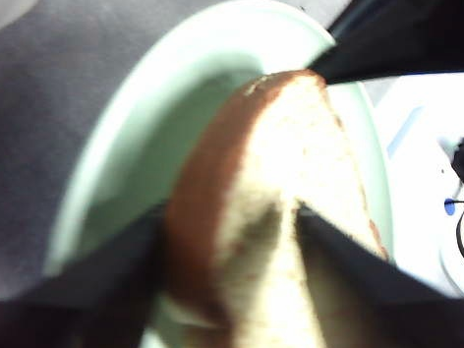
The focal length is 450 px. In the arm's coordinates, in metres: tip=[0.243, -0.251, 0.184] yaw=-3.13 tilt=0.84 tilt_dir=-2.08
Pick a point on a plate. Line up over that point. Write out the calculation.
Plate: pixel (155, 104)
Where the gripper would land: (230, 214)
Gap right in the image ≈ -0.022 m
Gap up in the image ≈ 0.036 m
Image right, in the arm's axes = (cos(yaw), sin(yaw)) = (cos(-3.13), sin(-3.13)) = (-1.000, -0.012)
Image up, in the arm's axes = (-sin(yaw), cos(yaw)) = (0.012, -1.000)
Move = gap right × image right + gap up × image up = -0.022 × (-1.000, -0.012) + 0.036 × (0.012, -1.000) = (0.022, -0.036) m
Goal = tip + move = (0.243, -0.251) + (0.022, -0.036) = (0.265, -0.287) m
Distance to move = √(0.022² + (-0.036)²) = 0.042 m
Lined up already (within 0.02 m)? 0.042 ≥ 0.02, so no
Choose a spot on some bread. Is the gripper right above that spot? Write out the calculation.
Bread: pixel (273, 163)
Where the gripper would land: (230, 214)
Gap right in the image ≈ 0.002 m
Gap up in the image ≈ 0.012 m
Image right, in the arm's axes = (cos(yaw), sin(yaw)) = (cos(-3.13), sin(-3.13)) = (-1.000, -0.012)
Image up, in the arm's axes = (-sin(yaw), cos(yaw)) = (0.012, -1.000)
Move = gap right × image right + gap up × image up = 0.002 × (-1.000, -0.012) + 0.012 × (0.012, -1.000) = (-0.002, -0.012) m
Goal = tip + move = (0.243, -0.251) + (-0.002, -0.012) = (0.241, -0.263) m
Distance to move = √((-0.002)² + (-0.012)²) = 0.012 m
Lined up (within 0.02 m)? 0.012 < 0.02, so yes
